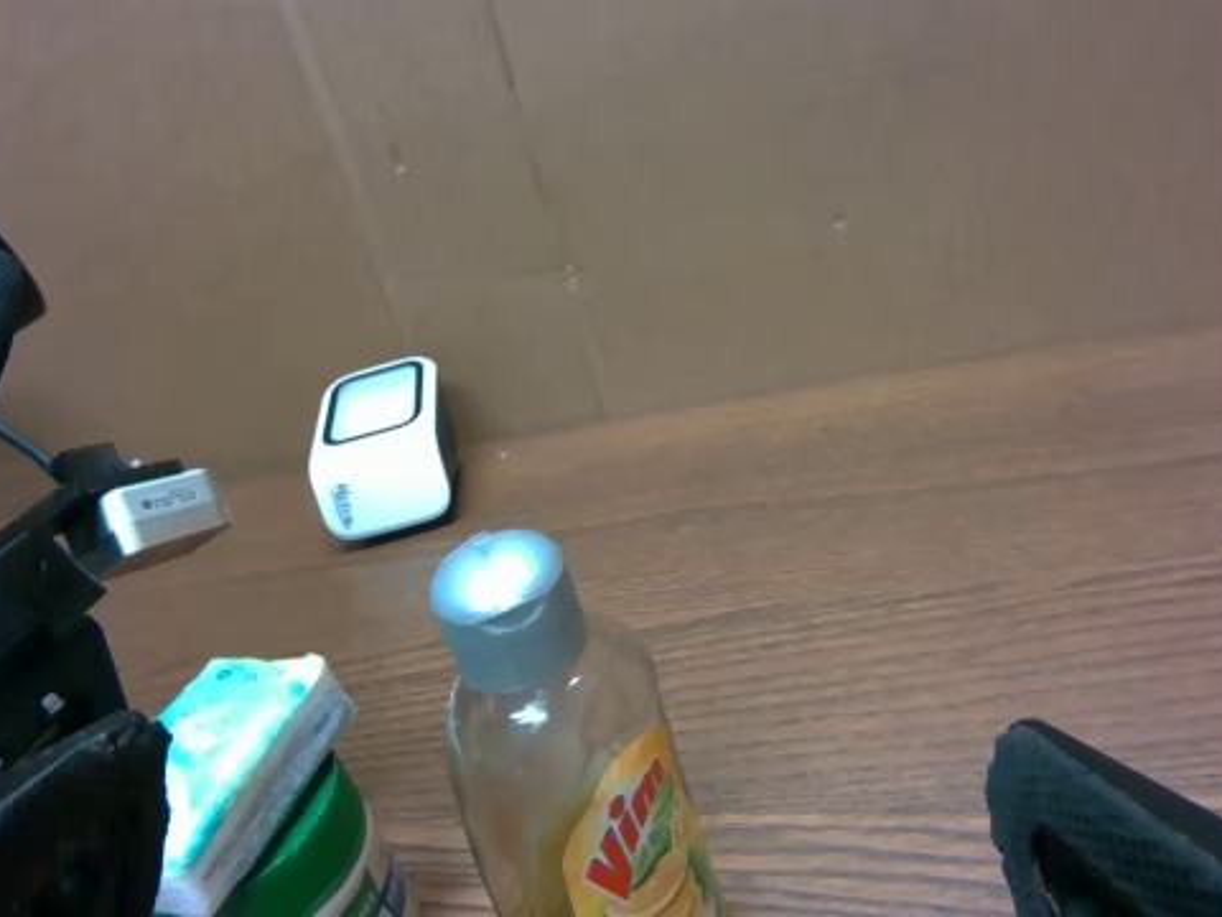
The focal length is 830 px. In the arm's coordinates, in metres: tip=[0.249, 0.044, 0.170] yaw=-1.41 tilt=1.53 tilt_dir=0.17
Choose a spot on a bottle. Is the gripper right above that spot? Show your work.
Bottle: at (566, 775)
Where the gripper would land: below the image
Error right in the image ≈ -0.026 m
Error up in the image ≈ 0.065 m
Image right, in the arm's axes = (cos(yaw), sin(yaw)) = (cos(-1.41), sin(-1.41)) = (0.160, -0.987)
Image up, in the arm's axes = (-sin(yaw), cos(yaw)) = (0.987, 0.160)
Move = error right × image right + error up × image up = -0.026 × (0.160, -0.987) + 0.065 × (0.987, 0.160) = (0.060, 0.036) m
Target = tip + move = (0.249, 0.044) + (0.060, 0.036) = (0.309, 0.080) m
Distance to move = √(0.060² + 0.036²) = 0.070 m
Lined up (within 0.02 m)? 0.070 ≥ 0.02, so no
